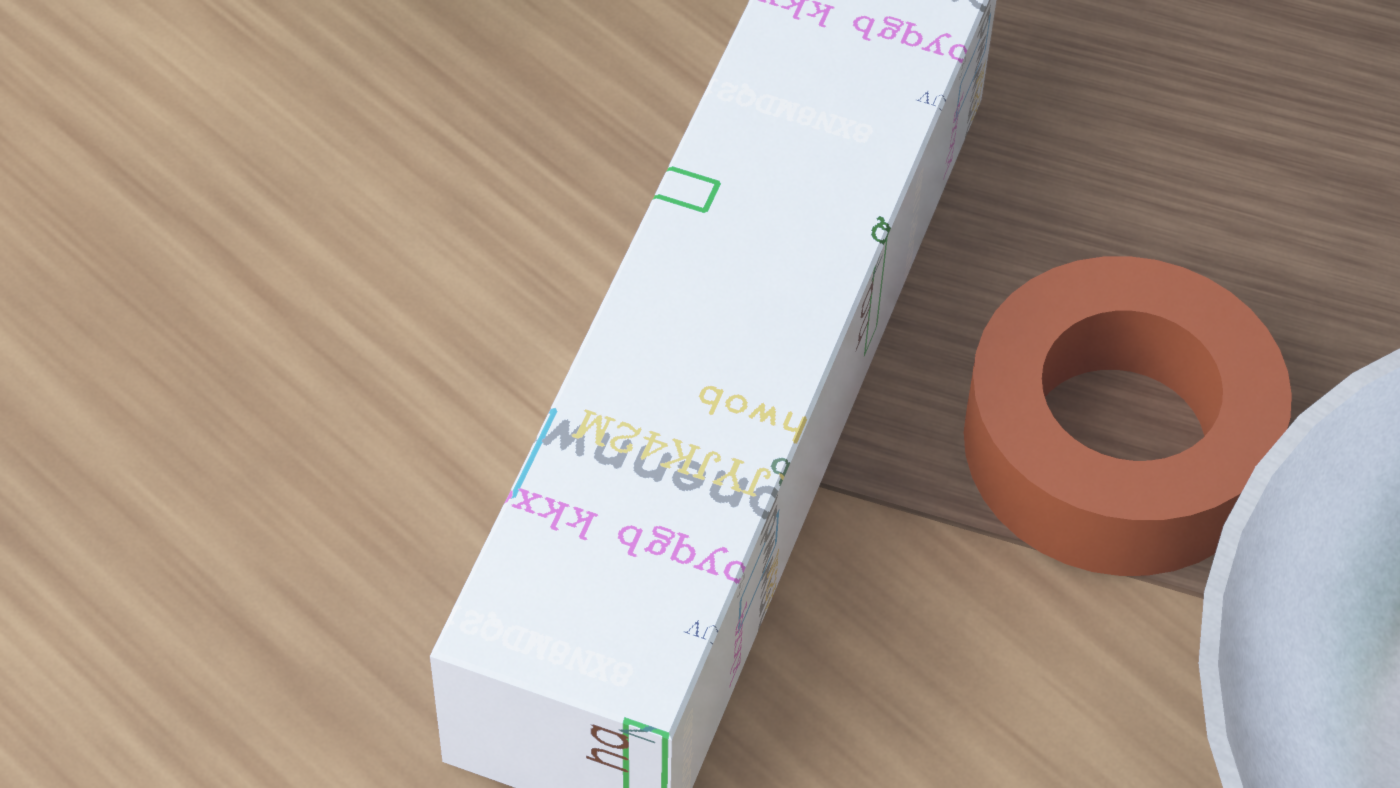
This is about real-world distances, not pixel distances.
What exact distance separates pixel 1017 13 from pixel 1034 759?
166 millimetres

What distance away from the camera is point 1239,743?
1.552 feet

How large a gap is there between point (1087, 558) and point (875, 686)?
4.4 centimetres

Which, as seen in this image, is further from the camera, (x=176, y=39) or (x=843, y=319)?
(x=176, y=39)

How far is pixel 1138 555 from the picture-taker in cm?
52.2

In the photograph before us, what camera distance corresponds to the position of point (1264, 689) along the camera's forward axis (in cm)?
48.9

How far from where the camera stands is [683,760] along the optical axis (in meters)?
0.484

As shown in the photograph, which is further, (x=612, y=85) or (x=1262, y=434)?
(x=612, y=85)

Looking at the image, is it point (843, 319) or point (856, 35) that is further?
point (856, 35)

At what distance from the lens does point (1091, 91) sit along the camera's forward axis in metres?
0.589

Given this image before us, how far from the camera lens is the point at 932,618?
52.5cm

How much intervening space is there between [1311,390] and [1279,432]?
3.1 centimetres

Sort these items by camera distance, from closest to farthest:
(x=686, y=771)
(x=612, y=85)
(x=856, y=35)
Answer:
1. (x=686, y=771)
2. (x=856, y=35)
3. (x=612, y=85)

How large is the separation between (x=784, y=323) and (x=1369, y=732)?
12.1 centimetres

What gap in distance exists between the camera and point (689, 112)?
1.925ft

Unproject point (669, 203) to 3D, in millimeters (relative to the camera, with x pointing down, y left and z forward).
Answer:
(-33, 5, 524)

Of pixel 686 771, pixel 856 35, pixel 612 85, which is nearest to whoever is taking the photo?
pixel 686 771

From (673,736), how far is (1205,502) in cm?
10.8

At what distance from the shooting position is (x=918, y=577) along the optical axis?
0.529m

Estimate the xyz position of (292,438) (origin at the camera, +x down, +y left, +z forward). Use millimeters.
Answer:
(8, 74, 543)

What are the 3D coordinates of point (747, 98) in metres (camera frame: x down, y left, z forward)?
(-0.053, -0.009, 0.537)

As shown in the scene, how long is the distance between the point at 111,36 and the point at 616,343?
0.149 metres

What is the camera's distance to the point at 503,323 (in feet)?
1.831
